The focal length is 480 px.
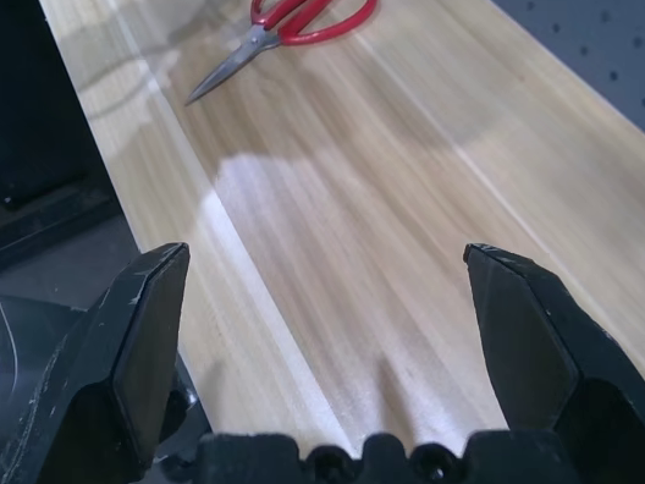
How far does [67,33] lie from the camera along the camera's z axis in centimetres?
34.8

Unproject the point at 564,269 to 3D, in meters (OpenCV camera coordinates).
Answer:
(0.122, 0.014, 0.251)

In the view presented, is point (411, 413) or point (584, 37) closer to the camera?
point (411, 413)

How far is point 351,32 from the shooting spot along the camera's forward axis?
0.335m

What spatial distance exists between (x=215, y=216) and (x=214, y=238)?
0.014m

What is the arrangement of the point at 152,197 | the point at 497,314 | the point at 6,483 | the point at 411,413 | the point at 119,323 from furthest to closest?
the point at 152,197
the point at 411,413
the point at 497,314
the point at 119,323
the point at 6,483

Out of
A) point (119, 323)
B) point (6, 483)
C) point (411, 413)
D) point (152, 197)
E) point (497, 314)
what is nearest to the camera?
point (6, 483)

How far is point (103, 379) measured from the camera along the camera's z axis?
0.077 meters

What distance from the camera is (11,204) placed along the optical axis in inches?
36.51

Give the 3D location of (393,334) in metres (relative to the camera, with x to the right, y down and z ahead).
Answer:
(0.035, 0.045, 0.240)

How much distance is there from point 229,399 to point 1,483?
17.1 centimetres

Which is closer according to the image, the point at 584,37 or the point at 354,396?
the point at 354,396

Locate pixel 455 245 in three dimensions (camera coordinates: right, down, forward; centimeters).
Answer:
(7.0, 0.1, 26.0)

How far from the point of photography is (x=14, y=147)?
821 mm

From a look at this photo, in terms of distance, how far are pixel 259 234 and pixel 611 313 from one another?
0.180 meters

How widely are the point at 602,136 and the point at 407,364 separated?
0.177m

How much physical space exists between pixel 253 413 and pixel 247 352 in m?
0.029

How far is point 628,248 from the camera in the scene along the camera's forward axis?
0.834 ft

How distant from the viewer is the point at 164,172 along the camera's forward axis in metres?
0.289

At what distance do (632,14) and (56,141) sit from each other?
0.893m

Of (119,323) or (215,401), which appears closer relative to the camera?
(119,323)

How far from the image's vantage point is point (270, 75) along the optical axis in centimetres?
32.1

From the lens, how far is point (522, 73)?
309 millimetres
